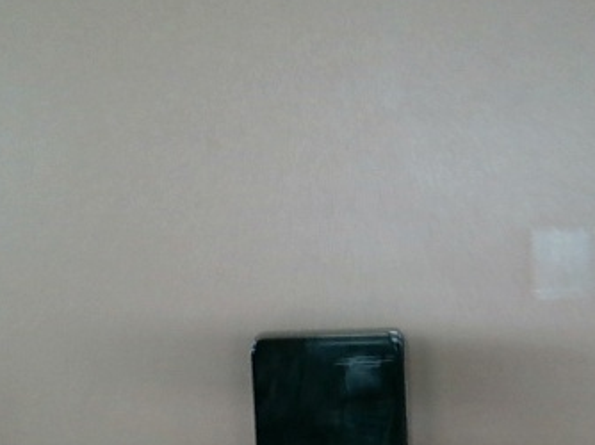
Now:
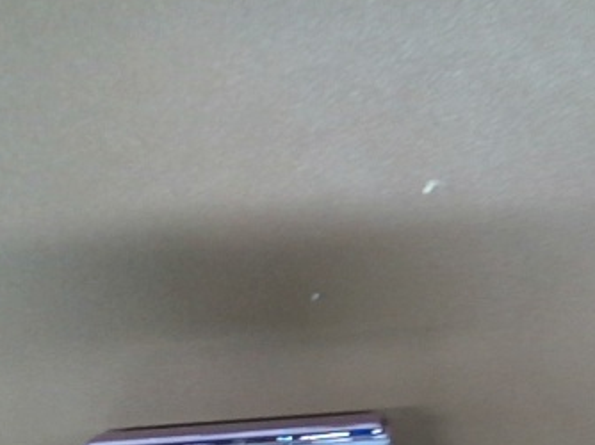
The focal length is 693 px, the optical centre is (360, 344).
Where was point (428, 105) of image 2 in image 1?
out of view
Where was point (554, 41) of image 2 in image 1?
[35, 227]
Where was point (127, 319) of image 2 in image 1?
out of view
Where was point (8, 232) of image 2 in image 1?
out of view
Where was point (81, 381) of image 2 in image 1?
out of view
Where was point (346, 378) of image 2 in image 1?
out of view
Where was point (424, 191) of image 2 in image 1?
out of view
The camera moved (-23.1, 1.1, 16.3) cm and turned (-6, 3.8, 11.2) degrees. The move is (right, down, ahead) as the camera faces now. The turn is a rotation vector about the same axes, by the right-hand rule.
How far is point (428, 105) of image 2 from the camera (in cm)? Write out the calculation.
Same point in image 1: out of view, so can't triangulate
Estimated depth ≈ 15.3 cm
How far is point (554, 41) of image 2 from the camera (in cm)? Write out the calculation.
Same point in image 1: (35, 227)
Lens distortion: small
With the camera's turn undone = (35, 227) rotated by (6, -3.8, -11.2) degrees = (-55, 220)
Shift in x = -55 − 554 = -609 px
Pixels from centre = -55 − 360 = -415 px
Depth = (focal length × move right − pixels from centre × move ahead) ÷ shift = (693 × (-23.1) − (-415) × 16.3) ÷ (-609) = (-16008.3 − (-6764.5)) ÷ (-609) = -9243.8 ÷ (-609) = 15.2 cm
